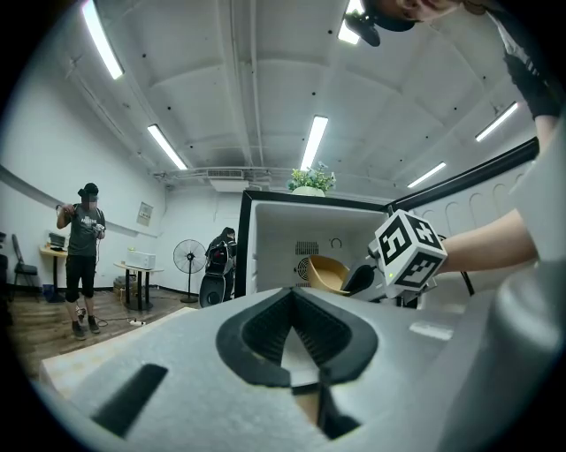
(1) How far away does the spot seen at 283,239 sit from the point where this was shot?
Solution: Somewhere near 0.47m.
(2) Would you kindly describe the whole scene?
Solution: A wide fisheye view from a gripper shows an indoor room with white walls and long ceiling lights. In front is an open white box-like appliance with a dark rim and a tan bowl-like item inside, while a person's arm reaches in beside a marker-covered device. A person in dark clothing stands on the left, and a standing fan and tables are in the background.
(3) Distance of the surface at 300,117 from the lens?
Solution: It's about 2.16m away.
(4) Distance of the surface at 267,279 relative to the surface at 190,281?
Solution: roughly 3.61m
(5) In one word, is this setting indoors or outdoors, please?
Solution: Indoors
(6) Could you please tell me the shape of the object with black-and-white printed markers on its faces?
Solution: Roughly a cube
